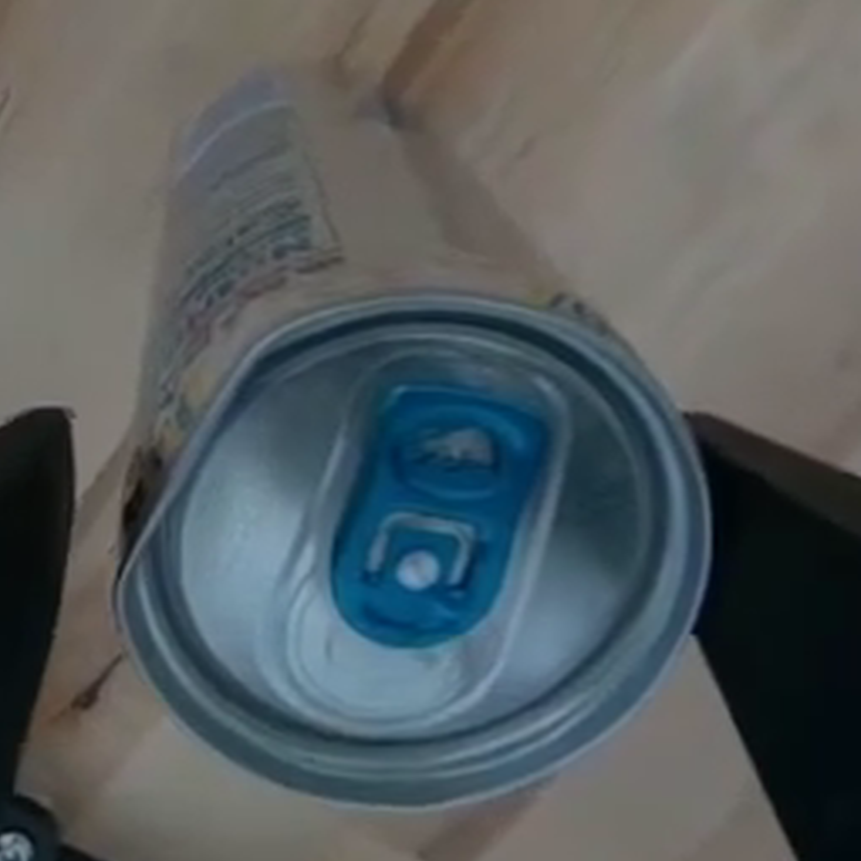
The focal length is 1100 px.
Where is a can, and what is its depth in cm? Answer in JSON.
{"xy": [413, 568], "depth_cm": 9.2}
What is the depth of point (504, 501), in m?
0.092
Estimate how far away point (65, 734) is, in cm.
26.0
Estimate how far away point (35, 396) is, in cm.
23.4
